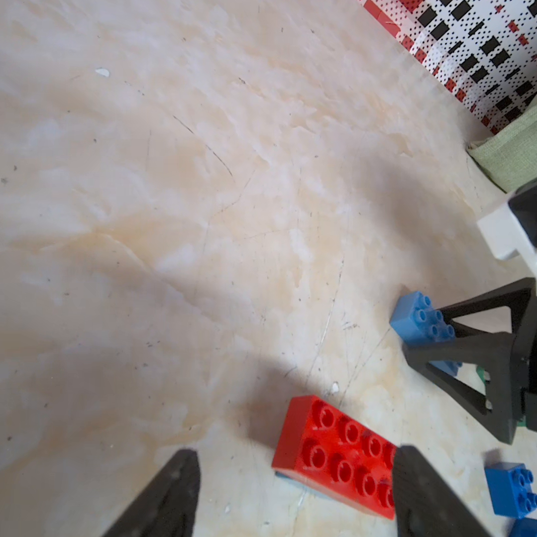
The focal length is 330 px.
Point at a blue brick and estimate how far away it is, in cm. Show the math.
Pixel: (509, 478)
Edge pixels: (490, 495), (530, 485)
Span in pixels = sqrt((530 - 490)**2 + (495 - 485)**2) = 41 px
Real span ~ 3.1 cm
Distance from the camera = focal length * real span / span in pixels = 330 * 3.1 / 41 = 25.0 cm
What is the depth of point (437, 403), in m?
0.27
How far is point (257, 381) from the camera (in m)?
0.18
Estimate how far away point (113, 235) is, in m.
0.16
